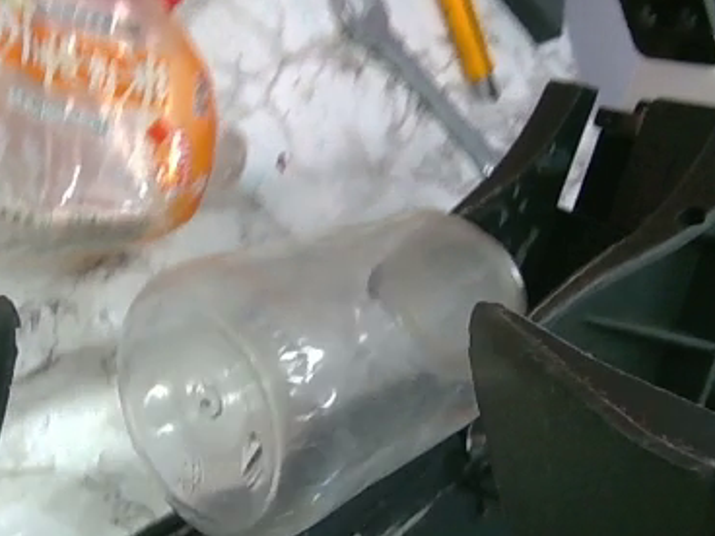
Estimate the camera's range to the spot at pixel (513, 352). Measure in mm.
I'd say 127 millimeters.
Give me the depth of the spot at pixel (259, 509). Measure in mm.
It's 176 millimeters away.
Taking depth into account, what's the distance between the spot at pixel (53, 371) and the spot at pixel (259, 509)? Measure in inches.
Estimated: 6.2 inches.
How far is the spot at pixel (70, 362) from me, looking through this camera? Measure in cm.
Around 30.3 centimeters.
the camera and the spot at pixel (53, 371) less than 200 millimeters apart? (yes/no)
No.
